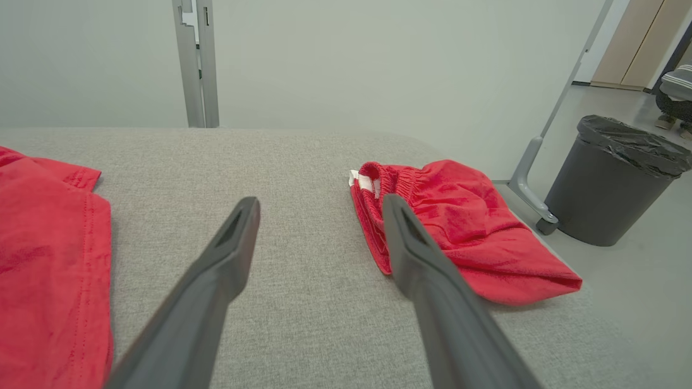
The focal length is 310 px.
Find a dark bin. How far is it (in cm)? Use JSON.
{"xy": [622, 164], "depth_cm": 77.8}
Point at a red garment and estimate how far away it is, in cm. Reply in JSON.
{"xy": [10, 340], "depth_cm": 16.6}
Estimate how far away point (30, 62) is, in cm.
62.6
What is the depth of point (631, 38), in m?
2.966
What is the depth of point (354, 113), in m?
0.823
